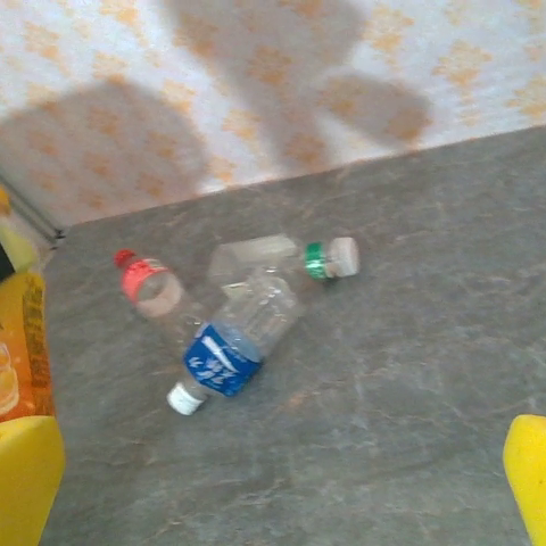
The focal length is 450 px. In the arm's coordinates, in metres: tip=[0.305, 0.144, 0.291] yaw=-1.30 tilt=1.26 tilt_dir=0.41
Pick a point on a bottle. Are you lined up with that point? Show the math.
Bottle: at (324, 261)
Where the gripper would land if it went straight down: below the image
Offset right in the image ≈ -0.053 m
Offset up in the image ≈ 0.287 m
Image right, in the arm's axes = (cos(yaw), sin(yaw)) = (cos(-1.30), sin(-1.30)) = (0.267, -0.964)
Image up, in the arm's axes = (-sin(yaw), cos(yaw)) = (0.964, 0.267)
Move = offset right × image right + offset up × image up = -0.053 × (0.267, -0.964) + 0.287 × (0.964, 0.267) = (0.263, 0.128) m
Target = tip + move = (0.305, 0.144) + (0.263, 0.128) = (0.568, 0.272) m
Distance to move = √(0.263² + 0.128²) = 0.292 m
Lined up (within 0.02 m)? 0.292 ≥ 0.02, so no
